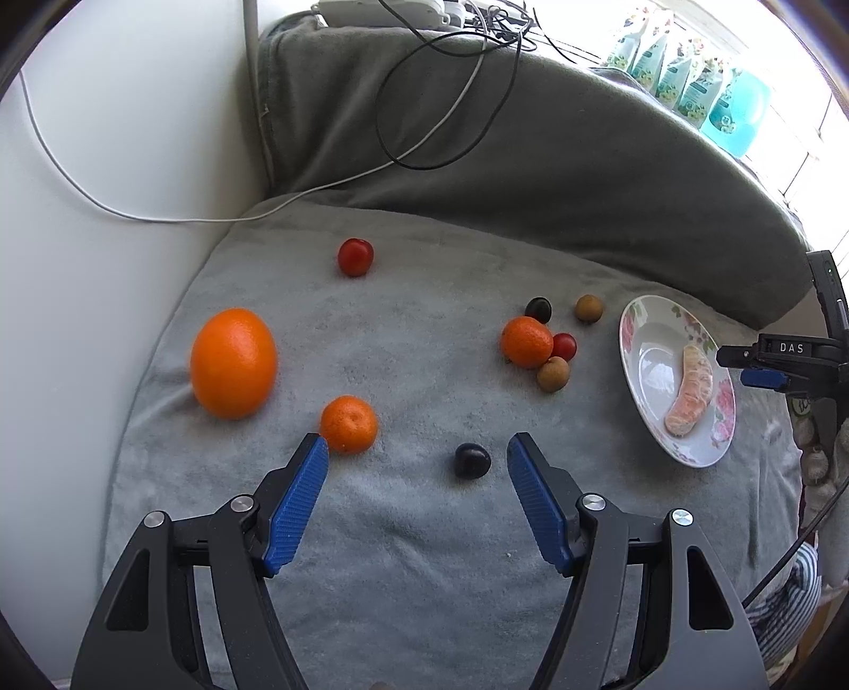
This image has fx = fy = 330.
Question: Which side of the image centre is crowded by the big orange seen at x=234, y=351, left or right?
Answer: left

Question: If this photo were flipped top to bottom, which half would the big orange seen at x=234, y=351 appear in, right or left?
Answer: left

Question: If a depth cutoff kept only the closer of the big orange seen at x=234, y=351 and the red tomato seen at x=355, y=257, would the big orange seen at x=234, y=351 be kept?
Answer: yes

